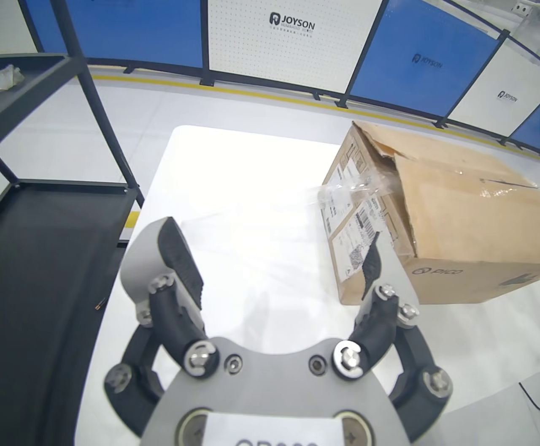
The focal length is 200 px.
Say the depth of the black metal rack located at (54, 219). Write numbers in words.
forty-nine centimetres
Where along the depth axis is the point at (462, 48), counting from the camera? Write numbers in words.
one hundred eighty centimetres
What's the front-to-back distance from the point at (276, 126) to the point at (476, 148), relative to the camera? Write numbers in words.
sixty-seven centimetres
How much farther away does the point at (144, 81) sit than the point at (98, 271)? Write numbers in words.
one hundred thirty centimetres
Can you measure the black metal rack located at (54, 219) to the point at (253, 80)? Write numbers in words.
two hundred fifteen centimetres
Checking: how far is the point at (253, 80) from my camera right now? Write numbers in words.
two hundred three centimetres
Could you work out the distance between the point at (276, 126) and the point at (279, 161)? Write numbers in words.
one hundred forty-eight centimetres
Based on this photo, what's the distance between the point at (98, 271) and the point at (476, 148)? Write numbers in words.
three hundred seventy-nine centimetres
